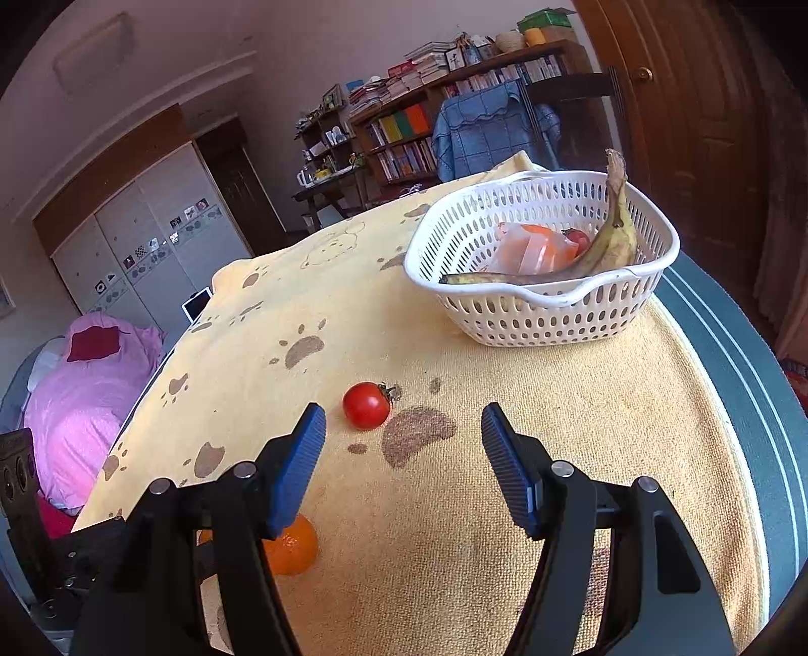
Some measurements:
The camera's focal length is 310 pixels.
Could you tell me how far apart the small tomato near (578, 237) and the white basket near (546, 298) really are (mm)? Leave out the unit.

145

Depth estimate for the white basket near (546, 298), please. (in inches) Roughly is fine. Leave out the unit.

4

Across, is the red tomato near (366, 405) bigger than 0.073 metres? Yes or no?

no

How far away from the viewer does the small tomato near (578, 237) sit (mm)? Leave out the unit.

213

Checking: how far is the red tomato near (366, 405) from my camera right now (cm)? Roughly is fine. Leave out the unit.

18

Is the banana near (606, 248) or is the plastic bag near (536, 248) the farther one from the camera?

plastic bag

